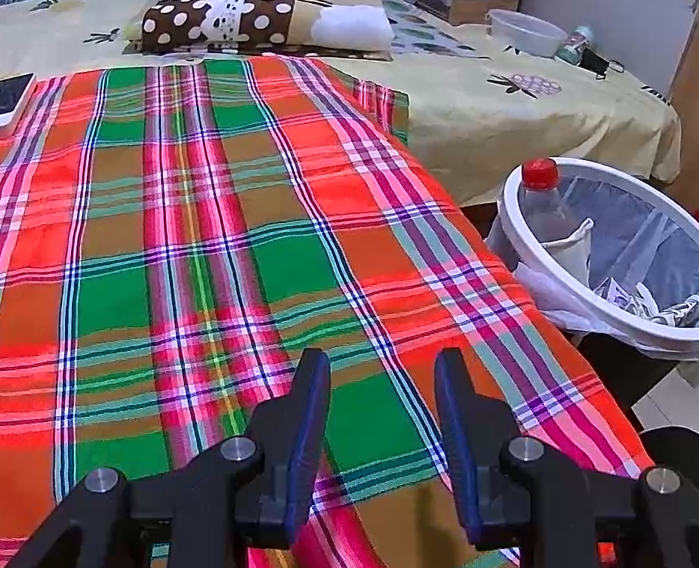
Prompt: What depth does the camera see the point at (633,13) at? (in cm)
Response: 91.0 cm

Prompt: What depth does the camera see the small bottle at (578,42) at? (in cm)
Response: 102.3 cm

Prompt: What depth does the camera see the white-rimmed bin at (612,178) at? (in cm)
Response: 42.3 cm

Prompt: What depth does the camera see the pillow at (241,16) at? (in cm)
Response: 70.5 cm

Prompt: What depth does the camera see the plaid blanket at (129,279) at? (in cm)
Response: 24.3 cm

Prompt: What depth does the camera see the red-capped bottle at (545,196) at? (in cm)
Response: 33.9 cm

